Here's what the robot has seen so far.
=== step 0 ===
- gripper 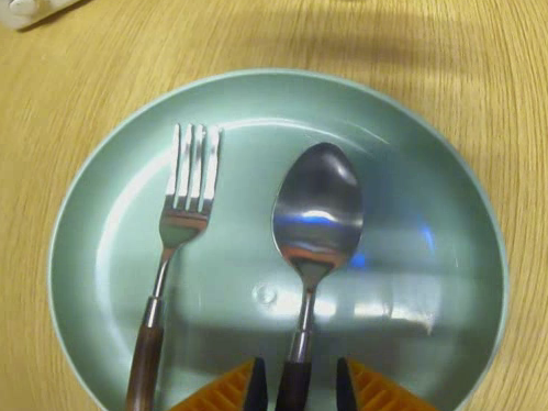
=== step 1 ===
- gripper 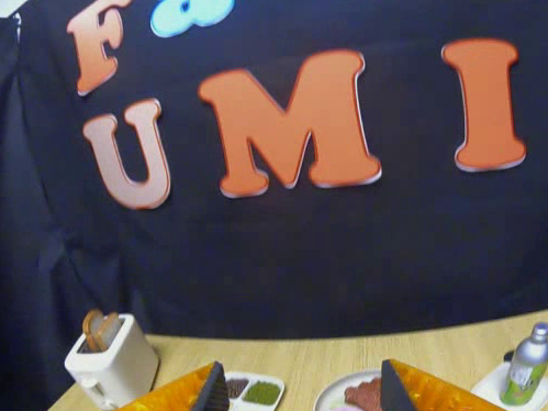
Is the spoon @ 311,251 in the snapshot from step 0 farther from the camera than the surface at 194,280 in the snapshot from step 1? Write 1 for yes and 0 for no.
0
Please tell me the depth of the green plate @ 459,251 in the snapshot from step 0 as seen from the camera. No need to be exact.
about 136 mm
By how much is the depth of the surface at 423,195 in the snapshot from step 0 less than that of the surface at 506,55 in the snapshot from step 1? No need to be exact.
396 mm
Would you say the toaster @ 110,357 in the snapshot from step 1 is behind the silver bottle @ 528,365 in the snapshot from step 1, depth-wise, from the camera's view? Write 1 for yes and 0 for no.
1
